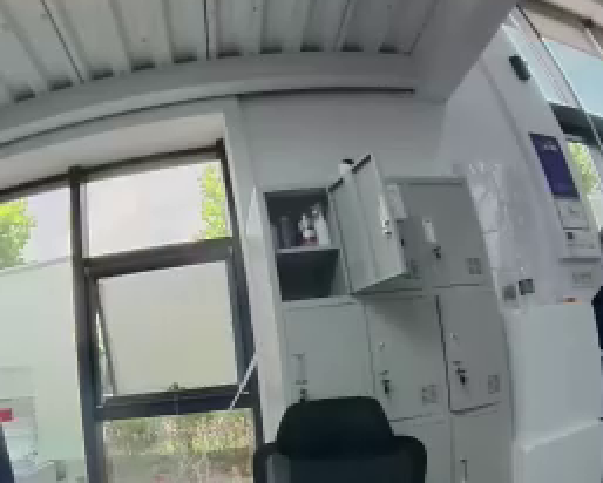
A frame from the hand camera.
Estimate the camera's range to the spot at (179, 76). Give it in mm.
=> Approximately 1964 mm
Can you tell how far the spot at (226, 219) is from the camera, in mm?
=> Approximately 2141 mm
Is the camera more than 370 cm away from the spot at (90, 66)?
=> No
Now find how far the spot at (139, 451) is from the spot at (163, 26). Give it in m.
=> Approximately 2.314 m
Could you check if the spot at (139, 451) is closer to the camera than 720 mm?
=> No
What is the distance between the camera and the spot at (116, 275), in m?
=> Approximately 1.866 m
